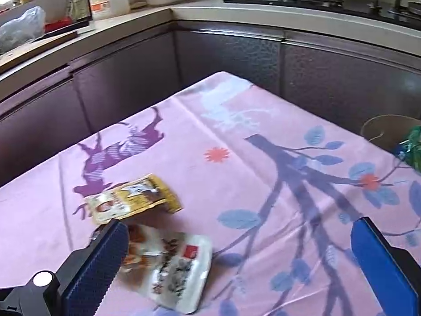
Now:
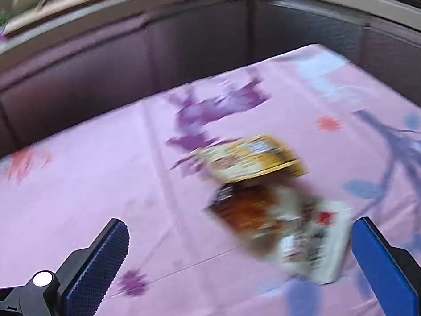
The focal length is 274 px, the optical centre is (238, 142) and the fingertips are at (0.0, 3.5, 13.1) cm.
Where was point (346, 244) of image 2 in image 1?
[207, 276]
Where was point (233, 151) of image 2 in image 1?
[116, 195]
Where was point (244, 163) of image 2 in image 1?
[120, 205]
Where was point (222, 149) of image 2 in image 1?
[109, 193]
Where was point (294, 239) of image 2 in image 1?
[158, 273]
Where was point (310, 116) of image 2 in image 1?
[199, 149]
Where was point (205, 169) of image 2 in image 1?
[93, 213]
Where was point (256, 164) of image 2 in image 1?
[129, 205]
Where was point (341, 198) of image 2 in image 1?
[210, 231]
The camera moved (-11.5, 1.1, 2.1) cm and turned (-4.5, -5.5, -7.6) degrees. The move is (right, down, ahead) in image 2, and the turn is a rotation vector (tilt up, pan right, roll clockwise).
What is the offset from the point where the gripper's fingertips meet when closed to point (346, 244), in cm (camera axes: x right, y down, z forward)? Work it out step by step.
In image 1: (207, 276)
Lens distortion: too large to triangulate
Depth by eye ≈ 22.3 cm
Right of the camera ≈ 9.8 cm
Down from the camera ≈ 9.2 cm
From the fingertips = (right, down, depth) - fingertips = (9.8, 9.2, 22.3) - (0.0, 3.5, 13.1) = (9.8, 5.7, 9.2) cm
Would the fingertips close on that exact spot? no
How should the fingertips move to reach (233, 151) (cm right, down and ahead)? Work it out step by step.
In image 1: (116, 195)
Lens distortion: too large to triangulate
Depth by eye ≈ 28.6 cm
Right of the camera = (x - centre x) × depth / focal length = (233 - 238) × 28.6 / 274 = -0.5 cm
Down from the camera = (y - centre y) × depth / focal length = (151 - 142) × 28.6 / 274 = 0.9 cm
From the fingertips = (right, down, depth) - fingertips = (-0.5, 0.9, 28.6) - (0.0, 3.5, 13.1) = (-0.5, -2.6, 15.5) cm
Would the fingertips close on that exact spot? no
